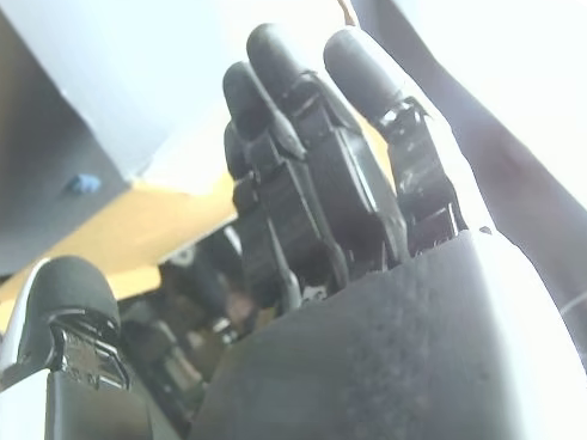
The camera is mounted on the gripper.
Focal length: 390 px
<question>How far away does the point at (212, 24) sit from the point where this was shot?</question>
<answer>18.3 centimeters.</answer>
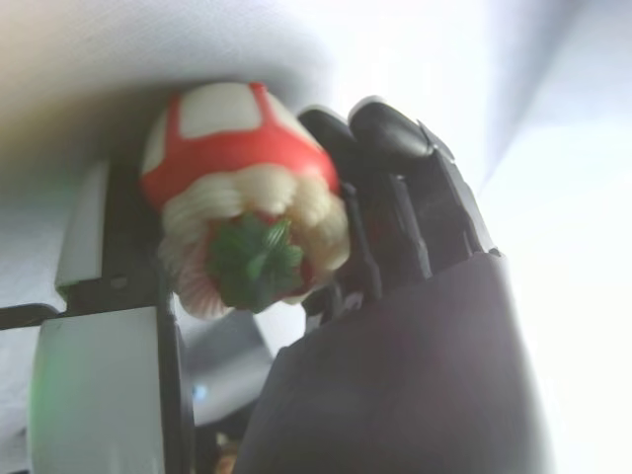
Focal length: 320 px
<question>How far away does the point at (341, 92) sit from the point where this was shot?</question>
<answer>13.9 centimeters.</answer>
